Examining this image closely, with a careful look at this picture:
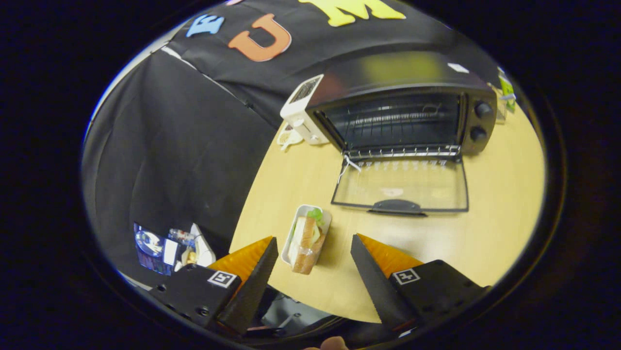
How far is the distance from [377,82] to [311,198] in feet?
1.080

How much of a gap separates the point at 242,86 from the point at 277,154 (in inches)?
21.09

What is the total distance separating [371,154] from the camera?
32.2 centimetres

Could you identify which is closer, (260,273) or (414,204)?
(260,273)

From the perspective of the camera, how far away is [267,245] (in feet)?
0.395

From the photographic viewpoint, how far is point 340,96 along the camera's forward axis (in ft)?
0.671

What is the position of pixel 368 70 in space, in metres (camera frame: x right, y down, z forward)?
(0.106, -0.243, 0.224)

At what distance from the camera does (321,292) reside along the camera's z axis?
231 mm

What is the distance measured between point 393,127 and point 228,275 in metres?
0.410

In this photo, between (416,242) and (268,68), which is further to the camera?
(268,68)

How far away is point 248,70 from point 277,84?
0.641 feet

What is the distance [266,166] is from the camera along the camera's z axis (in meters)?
0.608

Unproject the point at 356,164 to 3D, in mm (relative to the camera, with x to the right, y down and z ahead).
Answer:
(103, -36, 380)

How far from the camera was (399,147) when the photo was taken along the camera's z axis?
0.937ft

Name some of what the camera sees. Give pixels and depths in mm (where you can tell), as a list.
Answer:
- small white tray [288, 252]
- toaster oven [402, 112]: 297 mm
- sandwich [306, 242]
- light wooden table [504, 194]
- white toaster [302, 111]

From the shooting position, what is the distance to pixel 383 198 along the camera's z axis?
0.299m

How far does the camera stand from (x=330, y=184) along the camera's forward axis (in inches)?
15.56

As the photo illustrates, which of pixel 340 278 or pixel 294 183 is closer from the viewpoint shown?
pixel 340 278
